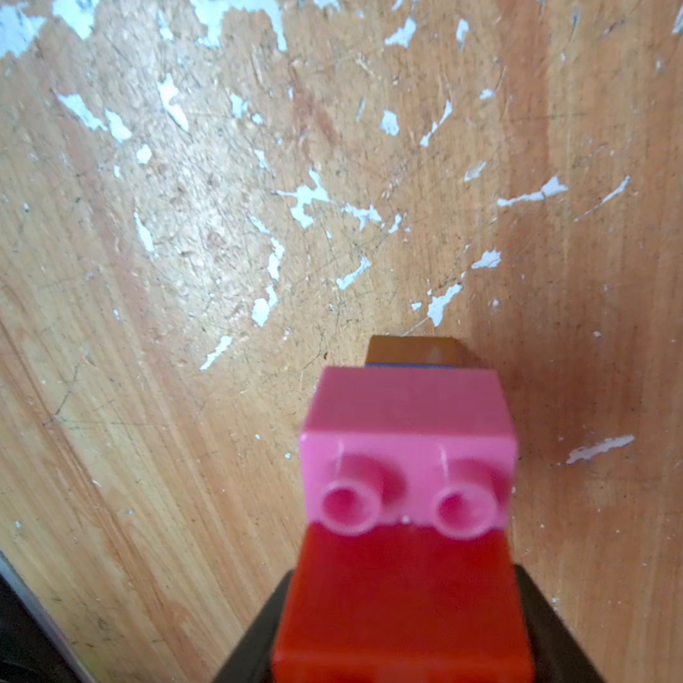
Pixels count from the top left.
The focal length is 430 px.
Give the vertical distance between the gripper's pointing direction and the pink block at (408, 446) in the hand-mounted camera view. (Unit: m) 0.043 m up
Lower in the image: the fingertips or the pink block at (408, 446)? the fingertips
